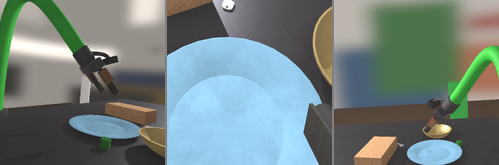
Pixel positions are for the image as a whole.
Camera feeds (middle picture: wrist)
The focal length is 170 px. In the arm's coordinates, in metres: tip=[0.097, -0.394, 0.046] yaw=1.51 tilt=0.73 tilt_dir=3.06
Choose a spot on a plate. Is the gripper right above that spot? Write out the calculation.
Plate: pixel (221, 117)
Spot straight below the gripper: (228, 125)
Gap right in the image ≈ -0.010 m
Gap up in the image ≈ 0.009 m
Image right, in the arm's axes = (cos(yaw), sin(yaw)) = (cos(1.51), sin(1.51)) = (0.061, 0.998)
Image up, in the arm's axes = (-sin(yaw), cos(yaw)) = (-0.998, 0.061)
Move = gap right × image right + gap up × image up = -0.010 × (0.061, 0.998) + 0.009 × (-0.998, 0.061) = (-0.010, -0.009) m
Goal = tip + move = (0.097, -0.394) + (-0.010, -0.009) = (0.087, -0.403) m
Length of the move = √((-0.010)² + (-0.009)²) = 0.013 m
Lined up (within 0.02 m)? 0.013 < 0.02, so yes
